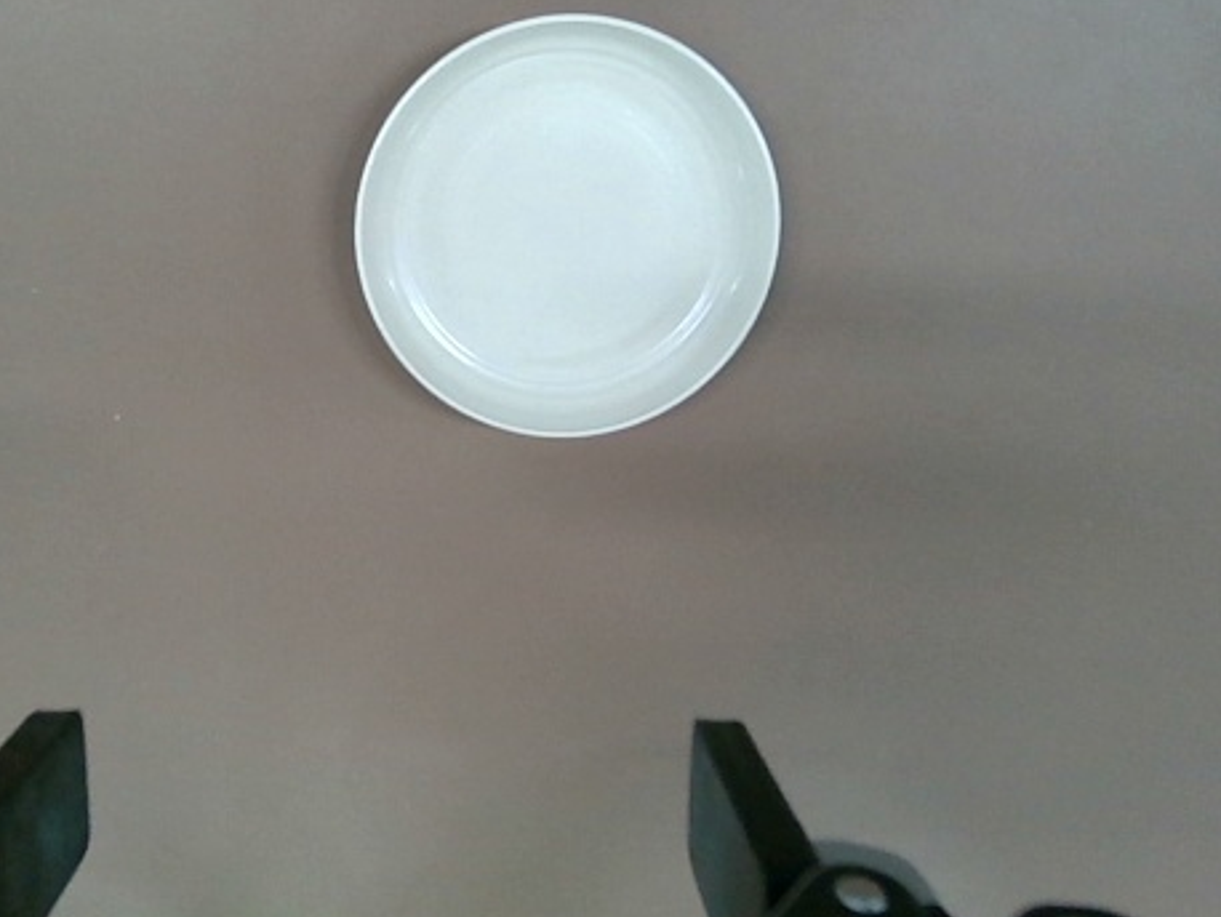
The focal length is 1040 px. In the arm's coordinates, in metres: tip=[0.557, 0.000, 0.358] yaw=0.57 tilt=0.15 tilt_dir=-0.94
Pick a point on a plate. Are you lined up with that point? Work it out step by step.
Plate: at (569, 235)
Where the gripper would land: (428, 300)
Offset right in the picture ≈ 0.069 m
Offset up in the picture ≈ 0.030 m
Picture right, in the arm's axes = (cos(yaw), sin(yaw)) = (cos(0.57), sin(0.57)) = (0.842, 0.540)
Picture up, in the arm's axes = (-sin(yaw), cos(yaw)) = (-0.540, 0.842)
Move = offset right · picture right + offset up · picture up = 0.069 · (0.842, 0.540) + 0.030 · (-0.540, 0.842) = (0.042, 0.063) m
Goal = tip + move = (0.557, 0.000) + (0.042, 0.063) = (0.599, 0.063) m
Length of the move = √(0.042² + 0.063²) = 0.076 m
Lined up (within 0.02 m)? 0.076 ≥ 0.02, so no
